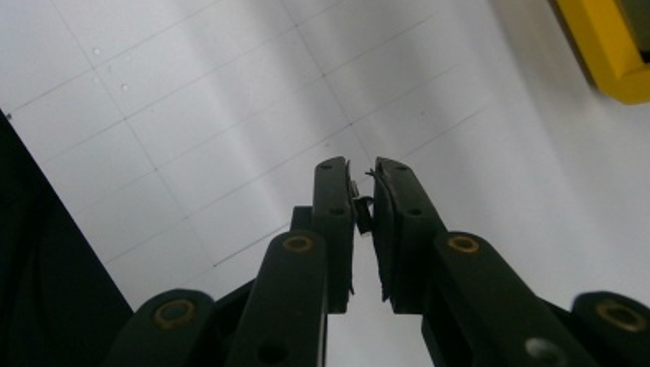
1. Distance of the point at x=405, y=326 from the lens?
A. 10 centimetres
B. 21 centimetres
B
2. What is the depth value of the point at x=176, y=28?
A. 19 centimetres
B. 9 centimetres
A
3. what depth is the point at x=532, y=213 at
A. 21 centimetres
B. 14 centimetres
A
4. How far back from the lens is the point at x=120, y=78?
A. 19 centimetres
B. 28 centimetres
A
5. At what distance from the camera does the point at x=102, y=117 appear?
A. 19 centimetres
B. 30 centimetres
A
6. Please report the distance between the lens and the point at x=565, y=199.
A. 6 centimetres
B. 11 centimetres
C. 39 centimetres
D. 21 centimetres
D
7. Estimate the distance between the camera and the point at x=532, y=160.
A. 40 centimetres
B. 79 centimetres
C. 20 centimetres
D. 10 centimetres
C
